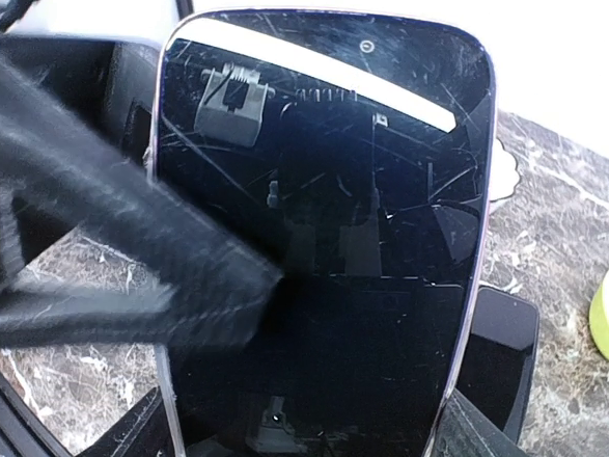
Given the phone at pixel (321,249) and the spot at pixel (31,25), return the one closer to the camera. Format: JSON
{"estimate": "phone at pixel (321,249)"}
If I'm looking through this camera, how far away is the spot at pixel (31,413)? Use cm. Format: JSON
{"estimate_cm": 23.3}
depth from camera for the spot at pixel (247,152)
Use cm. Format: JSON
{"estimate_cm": 7.1}
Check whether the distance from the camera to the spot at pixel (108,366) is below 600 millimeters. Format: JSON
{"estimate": true}
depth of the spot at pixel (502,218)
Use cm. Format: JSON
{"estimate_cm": 37.6}
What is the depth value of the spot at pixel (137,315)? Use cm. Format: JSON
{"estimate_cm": 6.4}
